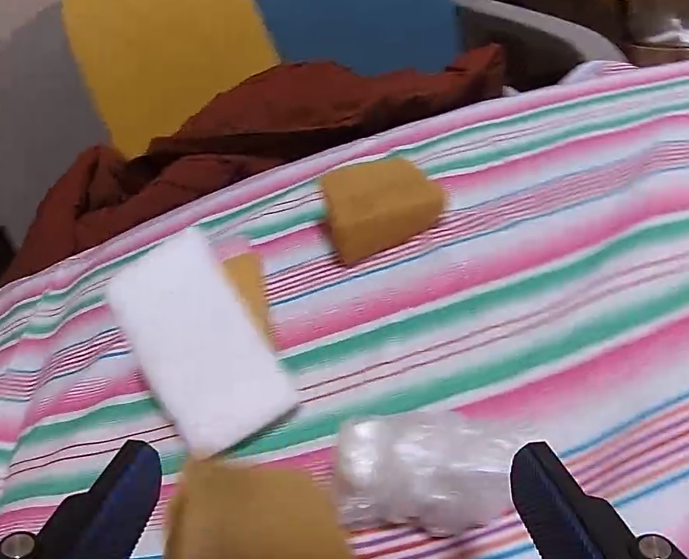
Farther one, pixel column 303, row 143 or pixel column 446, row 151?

Looks like pixel column 303, row 143.

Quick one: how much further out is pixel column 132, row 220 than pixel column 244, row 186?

Pixel column 132, row 220 sits 105 mm further back.

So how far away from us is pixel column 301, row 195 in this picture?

Looks like 373 mm.

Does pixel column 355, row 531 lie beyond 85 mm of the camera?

yes

